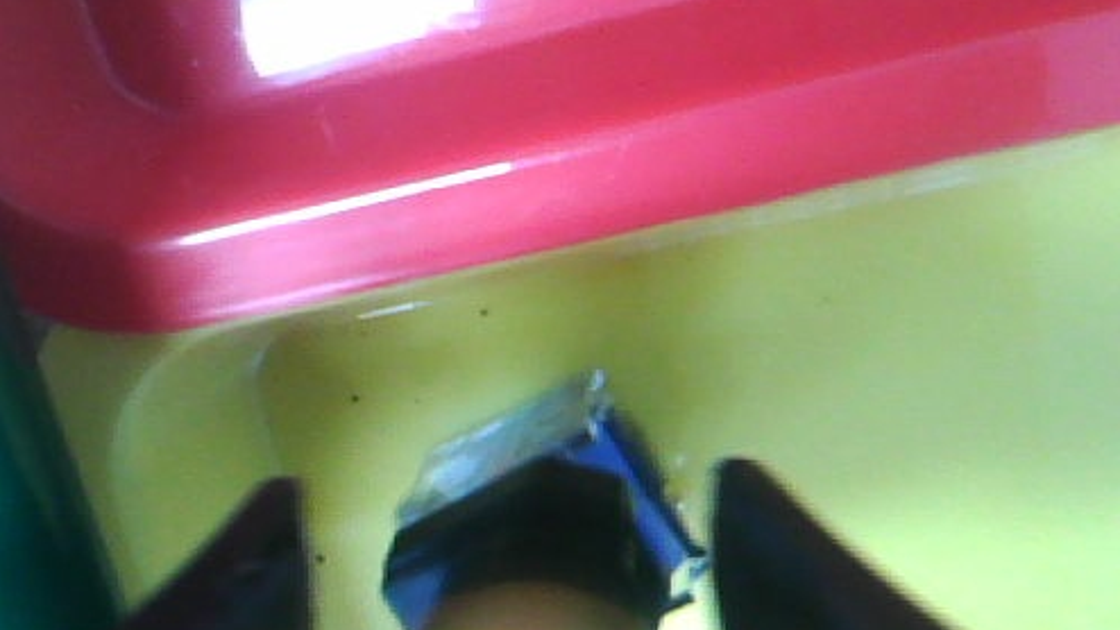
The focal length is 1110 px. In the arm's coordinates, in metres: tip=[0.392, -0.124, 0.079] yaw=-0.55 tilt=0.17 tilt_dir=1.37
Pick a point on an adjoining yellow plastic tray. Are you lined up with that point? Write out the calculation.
Adjoining yellow plastic tray: at (971, 356)
Where the gripper would land: (544, 370)
Offset right in the picture ≈ 0.067 m
Offset up in the picture ≈ 0.001 m
Picture right, in the arm's axes = (cos(yaw), sin(yaw)) = (cos(-0.55), sin(-0.55)) = (0.853, -0.523)
Picture up, in the arm's axes = (-sin(yaw), cos(yaw)) = (0.523, 0.853)
Move = offset right · picture right + offset up · picture up = 0.067 · (0.853, -0.523) + 0.001 · (0.523, 0.853) = (0.058, -0.034) m
Goal = tip + move = (0.392, -0.124) + (0.058, -0.034) = (0.450, -0.158) m
Length of the move = √(0.058² + (-0.034)²) = 0.067 m
Lined up (within 0.02 m)? 0.067 ≥ 0.02, so no
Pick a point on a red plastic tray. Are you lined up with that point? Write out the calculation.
Red plastic tray: at (295, 19)
Where the gripper would land: (544, 370)
Offset right in the picture ≈ -0.036 m
Offset up in the picture ≈ 0.057 m
Picture right, in the arm's axes = (cos(yaw), sin(yaw)) = (cos(-0.55), sin(-0.55)) = (0.853, -0.523)
Picture up, in the arm's axes = (-sin(yaw), cos(yaw)) = (0.523, 0.853)
Move = offset right · picture right + offset up · picture up = -0.036 · (0.853, -0.523) + 0.057 · (0.523, 0.853) = (-0.001, 0.067) m
Goal = tip + move = (0.392, -0.124) + (-0.001, 0.067) = (0.391, -0.057) m
Length of the move = √((-0.001)² + 0.067²) = 0.067 m
Lined up (within 0.02 m)? 0.067 ≥ 0.02, so no
